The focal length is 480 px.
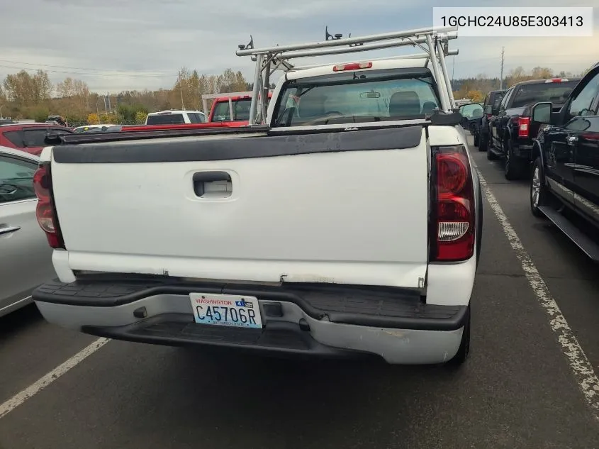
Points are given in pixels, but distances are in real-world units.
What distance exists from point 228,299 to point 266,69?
3416mm

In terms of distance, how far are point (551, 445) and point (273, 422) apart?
1375 mm

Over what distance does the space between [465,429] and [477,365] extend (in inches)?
25.6

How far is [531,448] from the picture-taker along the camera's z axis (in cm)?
225

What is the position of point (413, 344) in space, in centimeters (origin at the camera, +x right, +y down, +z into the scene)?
(48, 50, 199)

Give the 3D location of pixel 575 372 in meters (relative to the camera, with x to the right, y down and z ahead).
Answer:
(1.65, 0.88, 2.85)

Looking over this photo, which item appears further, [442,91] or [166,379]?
[442,91]

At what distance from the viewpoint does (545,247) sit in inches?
207

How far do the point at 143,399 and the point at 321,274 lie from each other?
1503mm

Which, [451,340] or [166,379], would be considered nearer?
[451,340]

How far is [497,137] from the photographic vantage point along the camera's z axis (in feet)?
34.9

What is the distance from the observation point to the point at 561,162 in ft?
15.8

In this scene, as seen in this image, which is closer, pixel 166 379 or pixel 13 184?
pixel 166 379

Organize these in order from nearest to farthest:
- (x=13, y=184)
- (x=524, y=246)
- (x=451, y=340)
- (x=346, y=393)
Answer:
1. (x=451, y=340)
2. (x=346, y=393)
3. (x=13, y=184)
4. (x=524, y=246)

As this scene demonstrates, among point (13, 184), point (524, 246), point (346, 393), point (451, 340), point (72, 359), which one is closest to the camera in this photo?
point (451, 340)

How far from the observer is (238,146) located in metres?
2.16

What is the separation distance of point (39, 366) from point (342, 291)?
246 cm

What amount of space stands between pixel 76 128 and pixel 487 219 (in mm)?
20926

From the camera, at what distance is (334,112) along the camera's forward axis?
461 centimetres

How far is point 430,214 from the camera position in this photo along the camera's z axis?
2010 mm

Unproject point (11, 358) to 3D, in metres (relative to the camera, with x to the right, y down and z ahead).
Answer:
(-2.12, 0.99, 3.52)

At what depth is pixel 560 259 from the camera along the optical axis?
4.86 metres

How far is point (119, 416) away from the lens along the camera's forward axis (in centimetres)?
271
